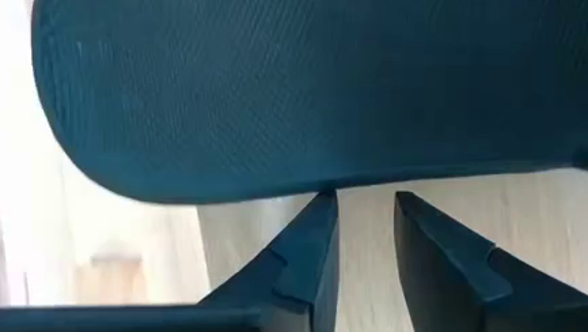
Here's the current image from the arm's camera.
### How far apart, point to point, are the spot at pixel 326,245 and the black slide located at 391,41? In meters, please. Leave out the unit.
0.045

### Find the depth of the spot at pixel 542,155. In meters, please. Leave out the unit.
0.090

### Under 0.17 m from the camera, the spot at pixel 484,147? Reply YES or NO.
YES

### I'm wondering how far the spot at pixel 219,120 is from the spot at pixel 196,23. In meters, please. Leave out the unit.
0.022

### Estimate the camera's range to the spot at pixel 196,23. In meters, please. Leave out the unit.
0.098

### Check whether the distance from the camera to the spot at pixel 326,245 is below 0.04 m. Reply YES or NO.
NO

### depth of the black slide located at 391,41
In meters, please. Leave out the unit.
0.092

